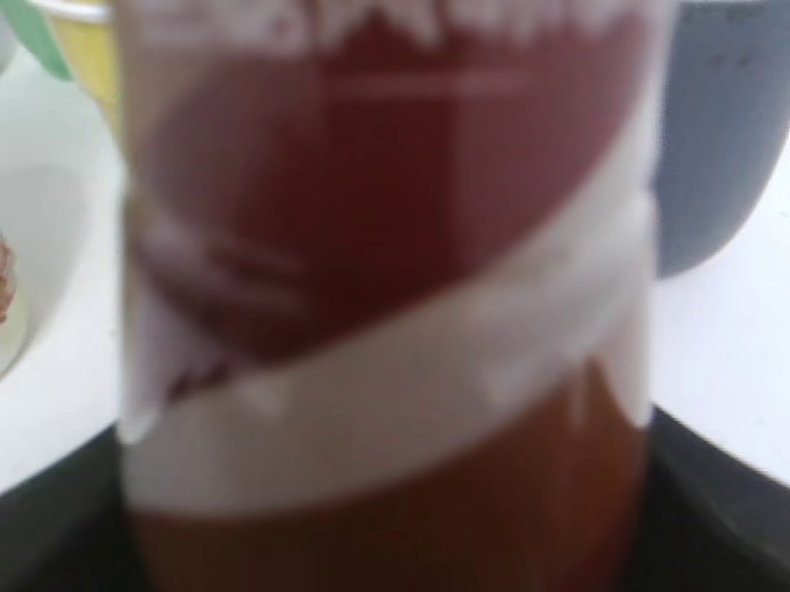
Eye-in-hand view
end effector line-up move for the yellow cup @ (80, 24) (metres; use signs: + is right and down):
-0.07, -0.07
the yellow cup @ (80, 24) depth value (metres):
0.13
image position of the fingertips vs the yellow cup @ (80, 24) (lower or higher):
lower
